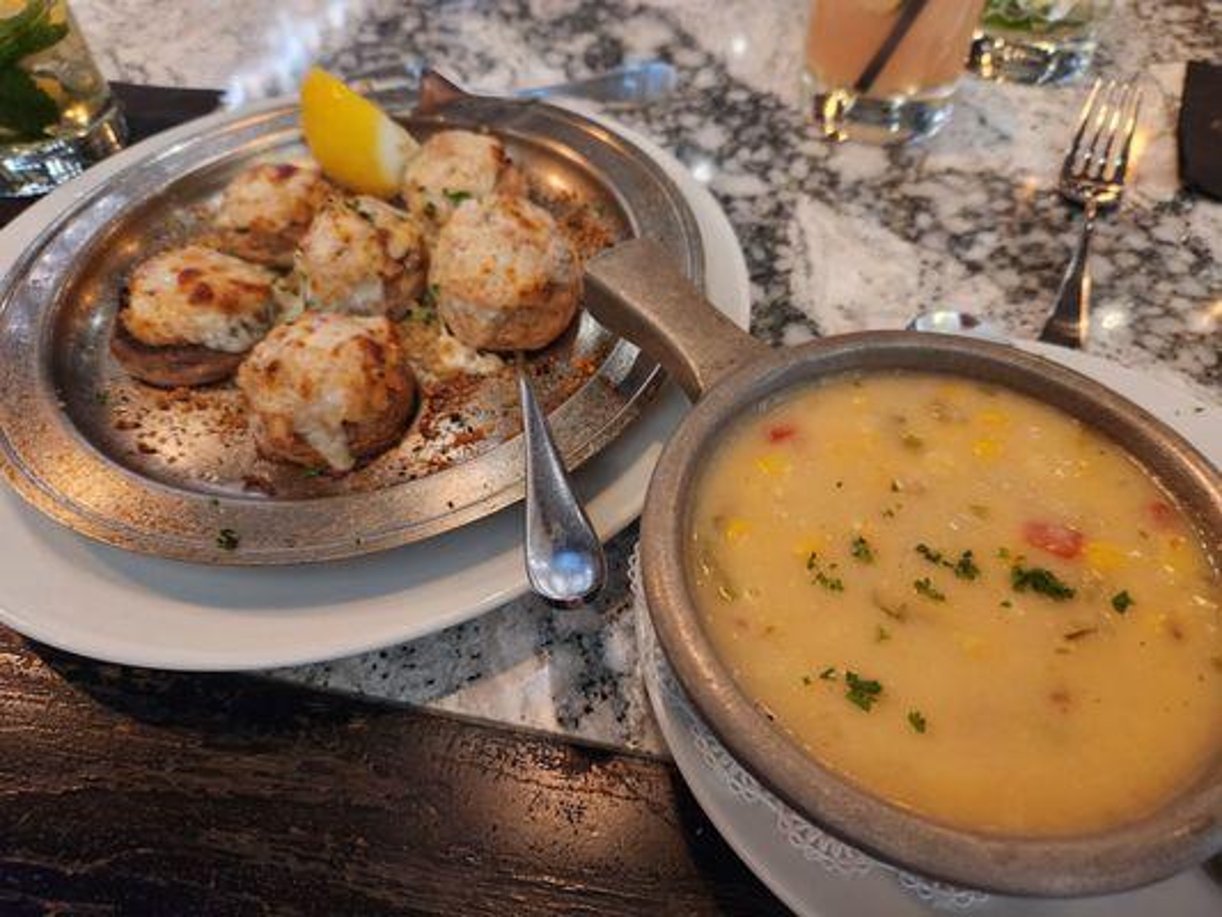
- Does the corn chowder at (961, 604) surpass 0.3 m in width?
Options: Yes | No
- No
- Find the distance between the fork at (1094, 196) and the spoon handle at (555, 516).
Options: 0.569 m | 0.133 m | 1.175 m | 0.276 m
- 0.276 m
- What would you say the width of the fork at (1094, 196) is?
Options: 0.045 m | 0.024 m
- 0.024 m
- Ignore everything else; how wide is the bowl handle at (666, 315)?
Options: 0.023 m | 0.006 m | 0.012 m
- 0.023 m
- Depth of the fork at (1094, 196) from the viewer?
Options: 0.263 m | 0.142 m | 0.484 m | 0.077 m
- 0.484 m
